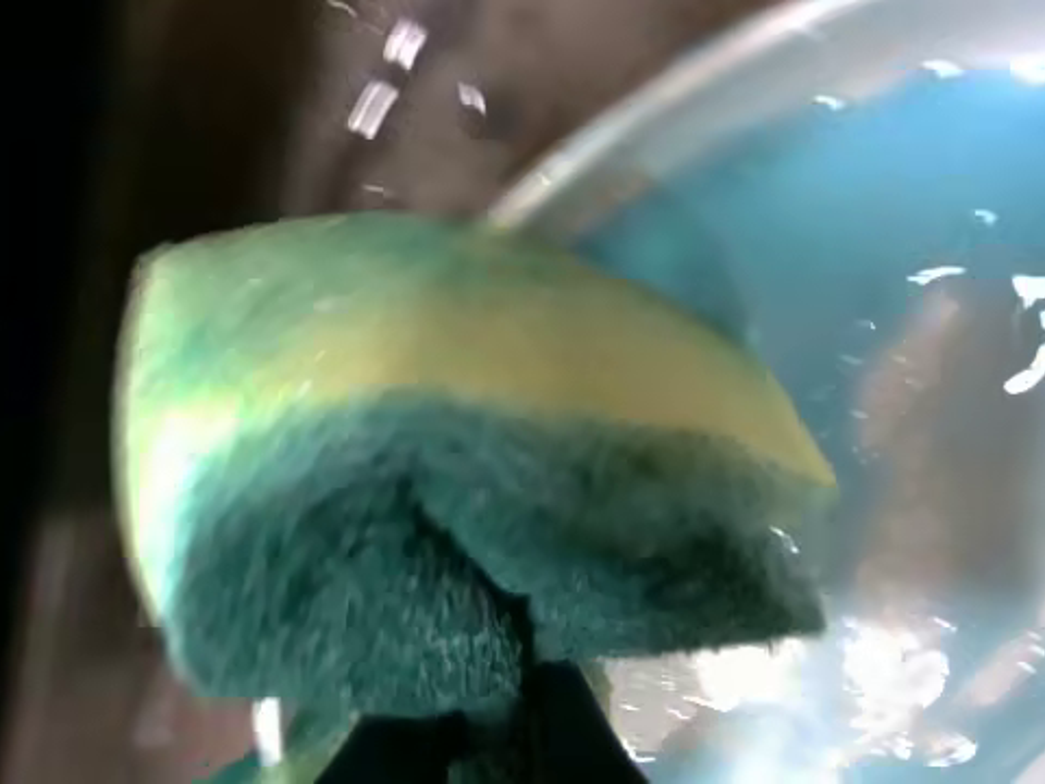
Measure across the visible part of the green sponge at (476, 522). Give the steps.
True size ≈ 5.0 cm
Opposite edges: (461, 229), (487, 709)
Size in the image = √((487 − 461)² + (709 − 229)²) = 481 px
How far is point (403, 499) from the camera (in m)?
0.067
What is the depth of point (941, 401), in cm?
8.9
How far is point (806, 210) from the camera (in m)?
0.079
